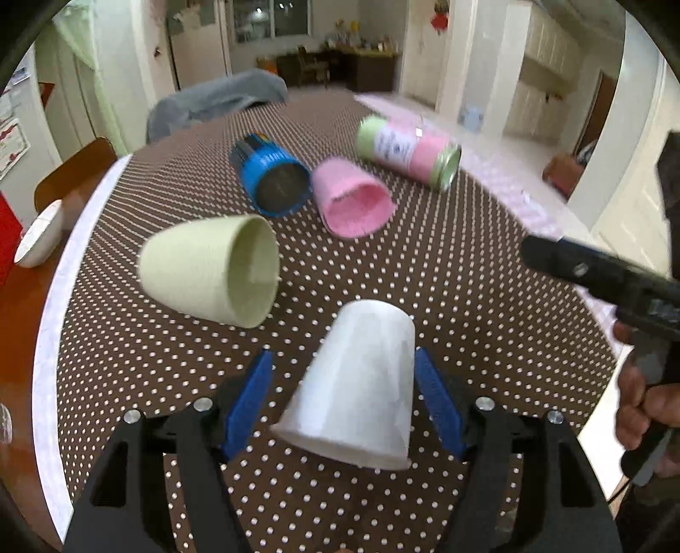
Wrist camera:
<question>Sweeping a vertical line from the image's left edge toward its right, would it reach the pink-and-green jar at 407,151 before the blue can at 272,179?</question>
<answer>no</answer>
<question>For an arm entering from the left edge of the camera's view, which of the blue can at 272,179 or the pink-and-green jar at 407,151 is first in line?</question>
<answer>the blue can</answer>
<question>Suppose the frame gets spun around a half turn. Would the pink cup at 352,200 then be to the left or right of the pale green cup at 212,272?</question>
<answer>left</answer>
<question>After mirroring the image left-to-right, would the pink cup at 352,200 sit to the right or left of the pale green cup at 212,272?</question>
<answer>left</answer>
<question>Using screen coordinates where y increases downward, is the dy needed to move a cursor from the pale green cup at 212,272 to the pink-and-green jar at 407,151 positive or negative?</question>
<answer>negative</answer>
